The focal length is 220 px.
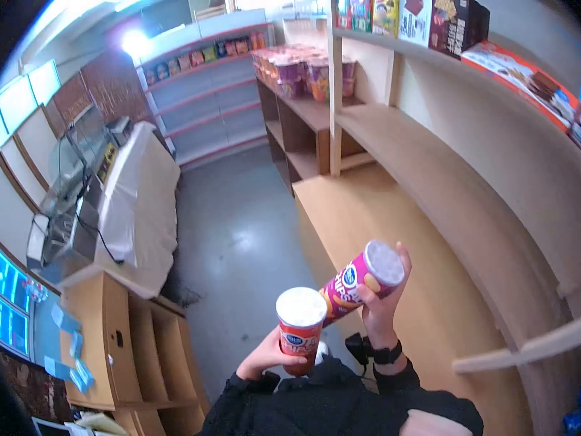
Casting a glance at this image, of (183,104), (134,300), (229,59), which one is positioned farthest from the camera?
(183,104)

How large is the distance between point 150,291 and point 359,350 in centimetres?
113.1

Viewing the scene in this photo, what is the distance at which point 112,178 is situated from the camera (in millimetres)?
1020

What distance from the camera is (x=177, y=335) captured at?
1110 mm

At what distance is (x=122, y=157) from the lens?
1.160 m

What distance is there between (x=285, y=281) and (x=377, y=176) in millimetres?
865

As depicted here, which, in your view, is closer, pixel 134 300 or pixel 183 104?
pixel 134 300

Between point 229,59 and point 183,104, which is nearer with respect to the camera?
point 229,59

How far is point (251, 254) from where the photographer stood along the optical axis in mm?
1540

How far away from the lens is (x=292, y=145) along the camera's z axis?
1365 mm

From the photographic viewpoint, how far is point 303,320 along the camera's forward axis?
0.887 feet

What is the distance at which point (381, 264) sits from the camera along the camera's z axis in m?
0.274

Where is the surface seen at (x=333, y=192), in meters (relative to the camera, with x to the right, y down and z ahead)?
(0.187, -0.113, 0.956)

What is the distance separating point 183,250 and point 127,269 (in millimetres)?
718

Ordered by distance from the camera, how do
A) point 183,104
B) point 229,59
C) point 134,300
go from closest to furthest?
point 134,300 < point 229,59 < point 183,104

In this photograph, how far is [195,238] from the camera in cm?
171.3

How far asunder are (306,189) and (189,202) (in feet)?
4.606

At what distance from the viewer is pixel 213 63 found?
1.684 metres

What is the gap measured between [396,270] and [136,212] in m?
1.420

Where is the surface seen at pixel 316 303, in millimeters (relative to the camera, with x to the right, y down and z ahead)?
(35, 118, 294)

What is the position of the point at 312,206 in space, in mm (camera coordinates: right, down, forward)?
(89, -50, 925)

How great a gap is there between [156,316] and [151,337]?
151 millimetres
